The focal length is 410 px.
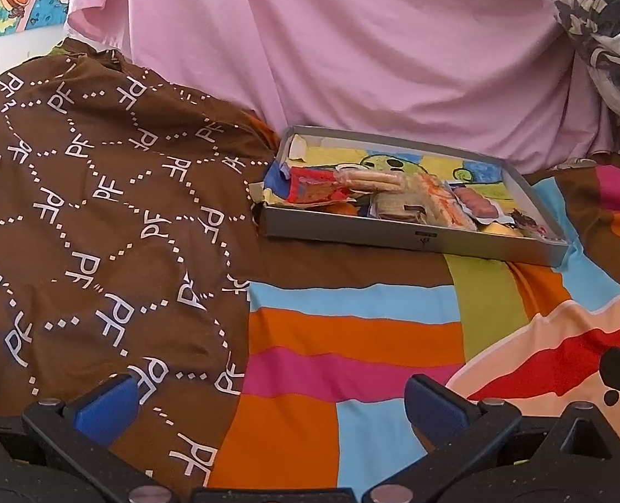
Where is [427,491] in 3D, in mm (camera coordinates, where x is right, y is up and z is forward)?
(21, -41, 60)

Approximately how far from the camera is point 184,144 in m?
0.439

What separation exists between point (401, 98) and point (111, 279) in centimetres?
49.5

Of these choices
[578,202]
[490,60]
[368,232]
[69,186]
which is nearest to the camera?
[69,186]

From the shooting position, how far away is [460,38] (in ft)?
1.901

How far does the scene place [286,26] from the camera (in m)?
0.552

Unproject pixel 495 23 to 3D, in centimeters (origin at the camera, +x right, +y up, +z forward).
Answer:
(32.6, 39.5, 57.9)

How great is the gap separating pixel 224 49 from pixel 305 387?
19.36 inches

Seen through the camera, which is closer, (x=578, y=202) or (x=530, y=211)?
(x=578, y=202)

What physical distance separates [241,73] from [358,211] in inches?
11.64

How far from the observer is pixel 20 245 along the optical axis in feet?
0.897

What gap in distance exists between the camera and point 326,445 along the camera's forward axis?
0.244 metres

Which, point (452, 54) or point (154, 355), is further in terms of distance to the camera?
point (452, 54)

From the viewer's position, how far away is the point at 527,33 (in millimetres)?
569

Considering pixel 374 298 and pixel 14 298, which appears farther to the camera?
pixel 374 298

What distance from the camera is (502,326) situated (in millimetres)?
359

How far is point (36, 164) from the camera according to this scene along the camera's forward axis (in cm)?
31.3

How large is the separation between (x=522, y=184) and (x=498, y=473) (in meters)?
0.572

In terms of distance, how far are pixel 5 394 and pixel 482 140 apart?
2.251 feet

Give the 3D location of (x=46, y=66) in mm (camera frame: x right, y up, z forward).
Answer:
(-295, 221, 368)

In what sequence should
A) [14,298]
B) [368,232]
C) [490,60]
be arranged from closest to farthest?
[14,298]
[368,232]
[490,60]

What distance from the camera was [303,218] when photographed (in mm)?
411

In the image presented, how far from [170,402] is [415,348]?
20.4cm
